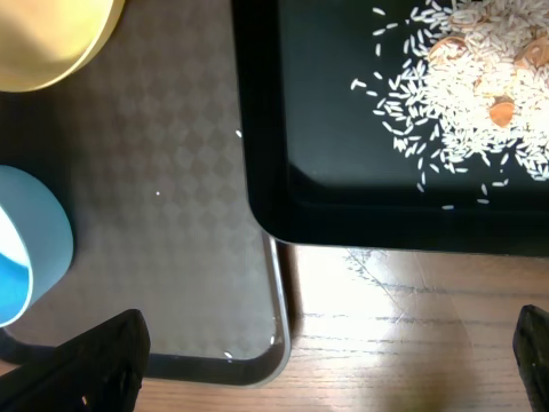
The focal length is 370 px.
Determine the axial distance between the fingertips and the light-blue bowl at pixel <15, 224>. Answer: 13.0 cm
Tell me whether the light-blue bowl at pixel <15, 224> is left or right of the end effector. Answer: left
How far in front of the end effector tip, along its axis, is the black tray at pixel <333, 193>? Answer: 13.9 cm
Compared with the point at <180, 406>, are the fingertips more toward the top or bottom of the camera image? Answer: top
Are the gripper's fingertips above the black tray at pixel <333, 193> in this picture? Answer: no
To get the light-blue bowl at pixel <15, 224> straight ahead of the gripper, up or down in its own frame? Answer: down
